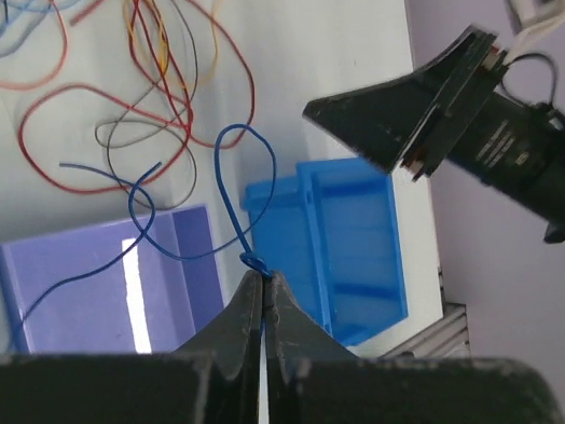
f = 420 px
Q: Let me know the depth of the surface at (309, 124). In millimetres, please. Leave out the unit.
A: 591
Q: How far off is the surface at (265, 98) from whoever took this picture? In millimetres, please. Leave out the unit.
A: 540
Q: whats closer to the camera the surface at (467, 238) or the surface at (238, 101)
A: surface at (238, 101)
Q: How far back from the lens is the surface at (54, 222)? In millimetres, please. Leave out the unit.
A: 367
